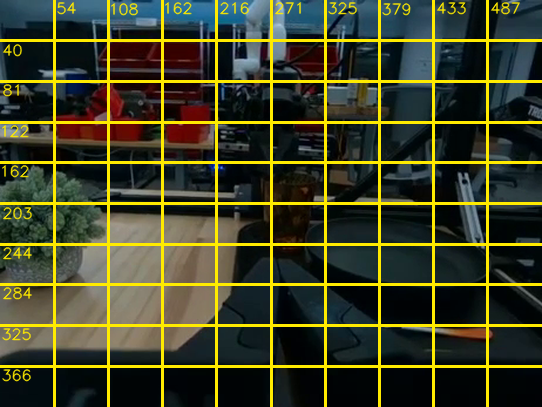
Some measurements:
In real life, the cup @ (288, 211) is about 13 centimeters long.
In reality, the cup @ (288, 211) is 8 centimeters wide.
